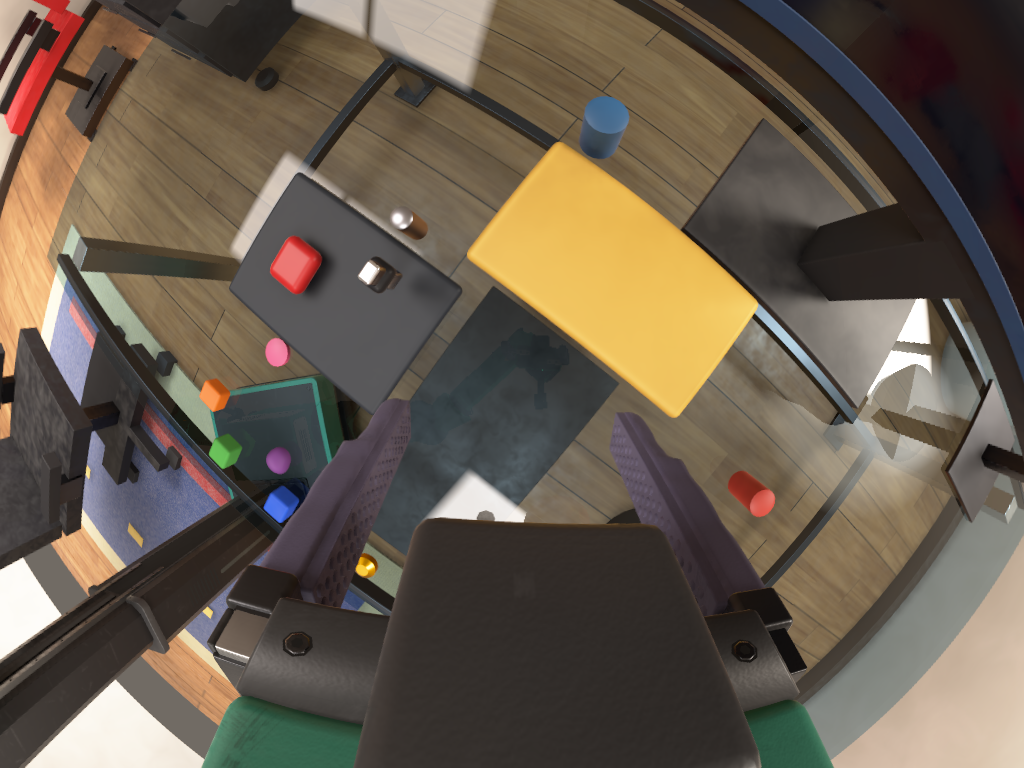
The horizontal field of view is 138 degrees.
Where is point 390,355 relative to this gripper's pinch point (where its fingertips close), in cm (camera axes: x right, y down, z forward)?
(-11.9, -4.4, 23.8)

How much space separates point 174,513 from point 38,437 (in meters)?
0.711

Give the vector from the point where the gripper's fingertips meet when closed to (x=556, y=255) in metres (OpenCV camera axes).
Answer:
(0.041, -0.135, 0.210)

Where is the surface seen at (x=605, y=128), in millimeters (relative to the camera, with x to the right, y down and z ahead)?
(81, -222, 317)

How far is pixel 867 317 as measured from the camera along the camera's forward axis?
0.367 meters

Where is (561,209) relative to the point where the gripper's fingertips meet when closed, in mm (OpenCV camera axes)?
(46, -178, 203)

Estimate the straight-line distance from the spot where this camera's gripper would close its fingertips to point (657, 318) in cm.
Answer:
26.4

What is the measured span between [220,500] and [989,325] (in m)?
1.935

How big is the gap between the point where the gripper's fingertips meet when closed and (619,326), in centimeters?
24.7

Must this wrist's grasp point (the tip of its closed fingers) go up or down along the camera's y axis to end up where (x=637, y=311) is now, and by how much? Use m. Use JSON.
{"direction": "up", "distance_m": 0.084}

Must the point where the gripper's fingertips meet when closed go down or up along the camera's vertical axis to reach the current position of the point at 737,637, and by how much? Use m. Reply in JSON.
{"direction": "down", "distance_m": 0.024}

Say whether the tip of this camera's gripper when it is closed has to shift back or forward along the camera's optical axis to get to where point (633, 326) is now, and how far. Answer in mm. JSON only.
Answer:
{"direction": "forward", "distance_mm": 215}

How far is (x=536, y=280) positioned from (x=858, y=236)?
1.005ft

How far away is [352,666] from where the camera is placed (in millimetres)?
47

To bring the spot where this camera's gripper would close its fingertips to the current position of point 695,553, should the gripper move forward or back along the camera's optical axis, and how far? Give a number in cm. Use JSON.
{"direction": "back", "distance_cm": 8.0}

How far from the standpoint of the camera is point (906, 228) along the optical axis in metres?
0.209

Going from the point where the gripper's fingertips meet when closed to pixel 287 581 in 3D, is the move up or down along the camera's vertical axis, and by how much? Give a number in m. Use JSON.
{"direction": "down", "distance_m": 0.021}

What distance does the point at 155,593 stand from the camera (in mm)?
468

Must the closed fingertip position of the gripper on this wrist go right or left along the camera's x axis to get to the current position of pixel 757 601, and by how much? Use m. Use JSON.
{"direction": "right", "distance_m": 0.050}

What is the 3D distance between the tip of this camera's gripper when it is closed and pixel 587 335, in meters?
0.238
